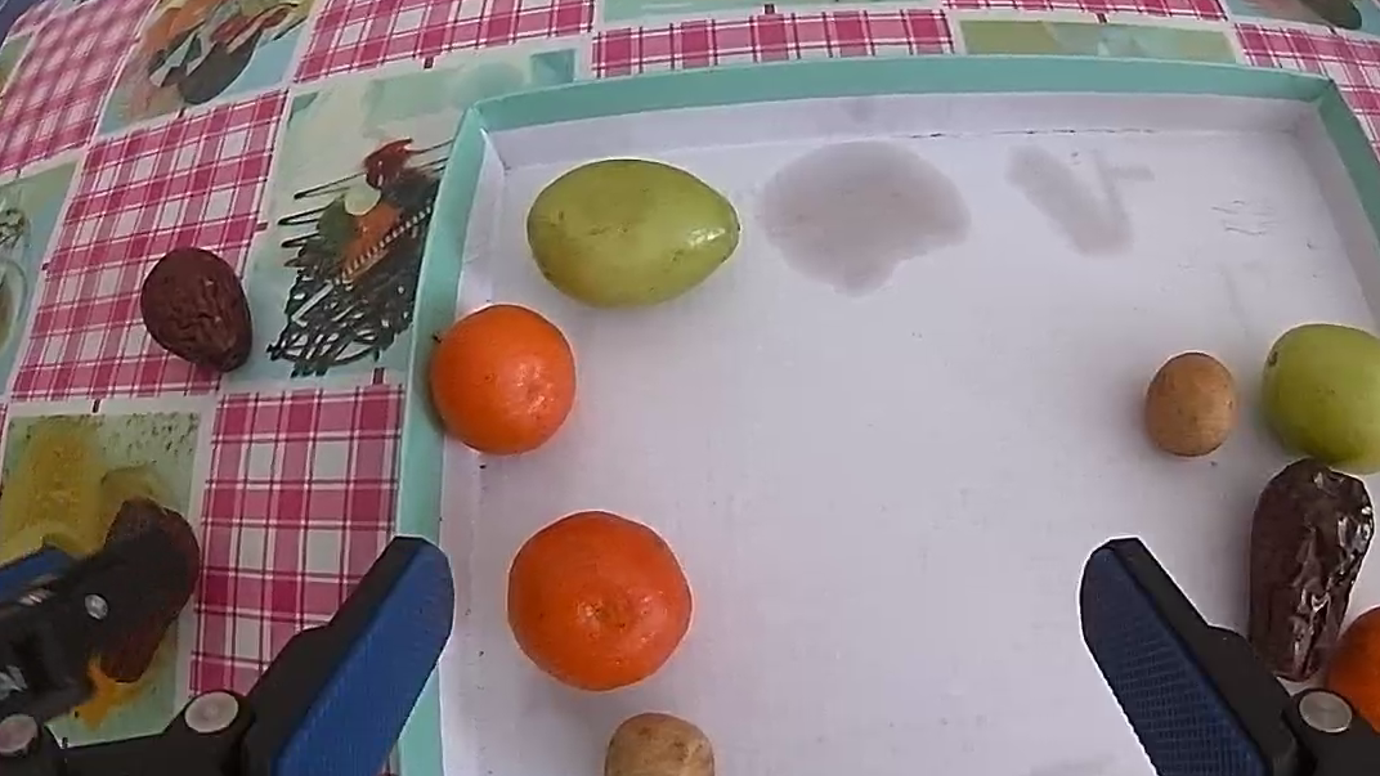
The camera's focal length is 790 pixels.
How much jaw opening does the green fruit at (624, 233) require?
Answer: Roughly 3.6 cm
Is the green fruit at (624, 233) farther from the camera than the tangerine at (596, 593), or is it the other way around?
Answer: The green fruit
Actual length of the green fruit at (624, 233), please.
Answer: Roughly 5.1 cm
